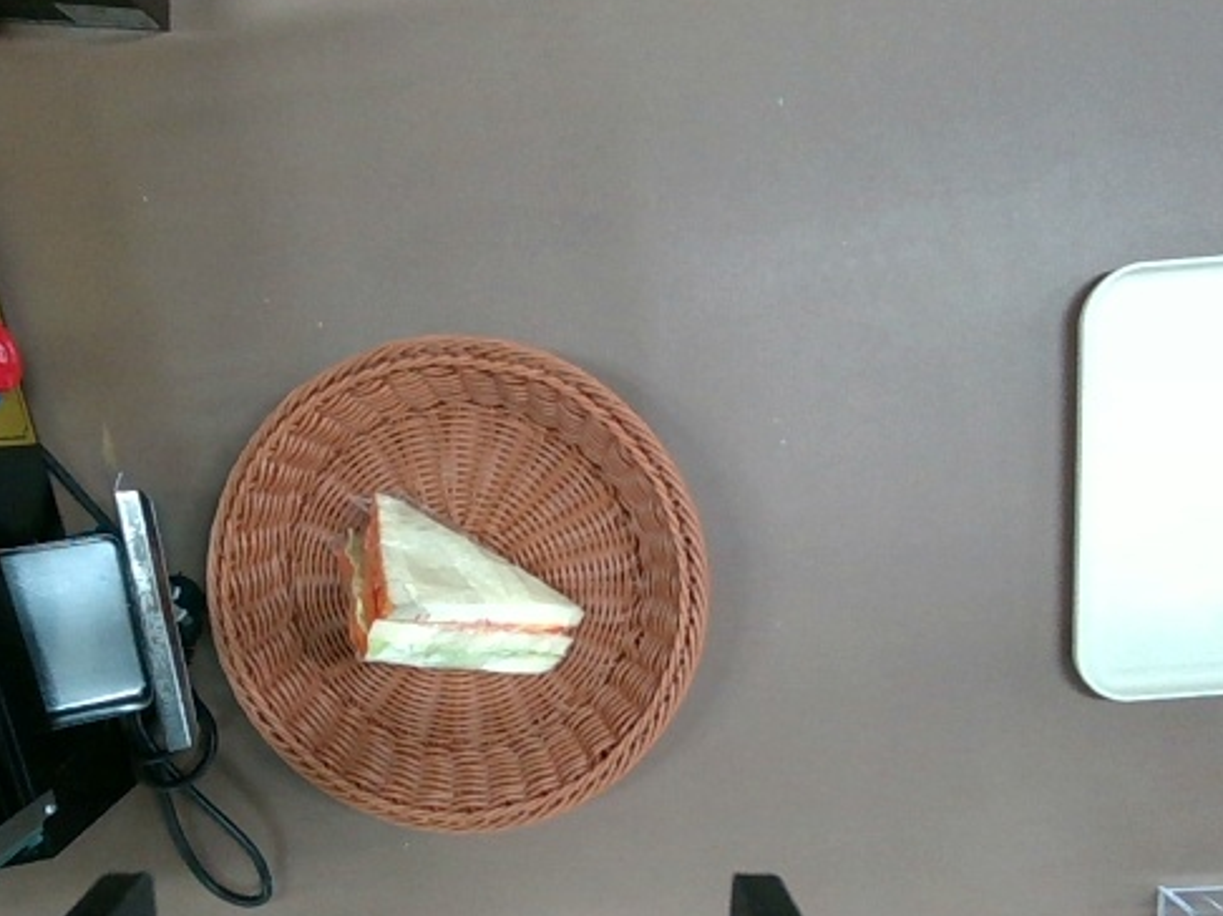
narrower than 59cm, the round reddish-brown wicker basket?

Yes

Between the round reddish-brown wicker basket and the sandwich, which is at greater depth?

The round reddish-brown wicker basket

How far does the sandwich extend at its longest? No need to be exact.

About 14cm

